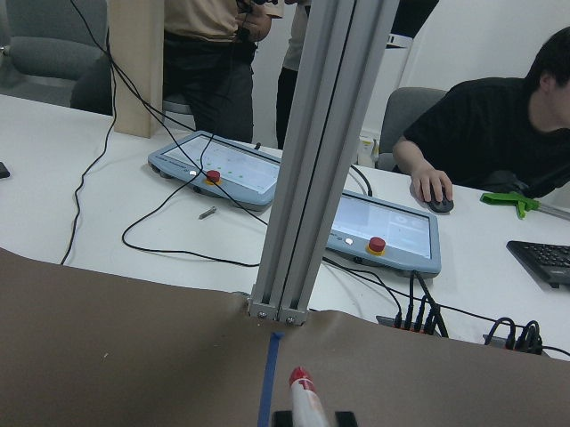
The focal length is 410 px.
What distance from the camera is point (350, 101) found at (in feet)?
1.139

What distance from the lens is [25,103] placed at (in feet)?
3.603

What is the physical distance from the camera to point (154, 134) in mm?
1083

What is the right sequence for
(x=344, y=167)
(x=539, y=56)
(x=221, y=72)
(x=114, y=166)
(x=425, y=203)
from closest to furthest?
(x=344, y=167) < (x=114, y=166) < (x=425, y=203) < (x=539, y=56) < (x=221, y=72)

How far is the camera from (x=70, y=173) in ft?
2.823

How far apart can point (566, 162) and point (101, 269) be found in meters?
1.282

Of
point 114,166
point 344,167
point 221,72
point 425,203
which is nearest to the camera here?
point 344,167

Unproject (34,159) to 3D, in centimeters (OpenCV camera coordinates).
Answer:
(-53.3, -11.8, 87.7)

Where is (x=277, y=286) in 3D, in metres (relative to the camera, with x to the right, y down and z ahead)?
(-0.008, 0.077, 0.448)

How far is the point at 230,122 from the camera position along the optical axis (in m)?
1.305

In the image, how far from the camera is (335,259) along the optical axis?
0.778 metres

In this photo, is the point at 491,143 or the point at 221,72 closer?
the point at 491,143

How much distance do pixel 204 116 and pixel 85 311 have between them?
99.5 cm

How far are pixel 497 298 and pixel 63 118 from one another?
1.091m

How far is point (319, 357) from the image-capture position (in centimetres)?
44.8

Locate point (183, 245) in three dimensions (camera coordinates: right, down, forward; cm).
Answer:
(-17.9, 5.3, 73.4)

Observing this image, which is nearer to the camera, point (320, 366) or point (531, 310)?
point (320, 366)

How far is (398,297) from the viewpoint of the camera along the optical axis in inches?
28.44

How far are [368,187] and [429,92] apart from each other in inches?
28.08

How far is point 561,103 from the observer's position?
1.090m

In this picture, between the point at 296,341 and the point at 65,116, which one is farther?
the point at 65,116

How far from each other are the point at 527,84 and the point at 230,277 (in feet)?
3.405

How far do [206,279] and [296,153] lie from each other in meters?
0.367
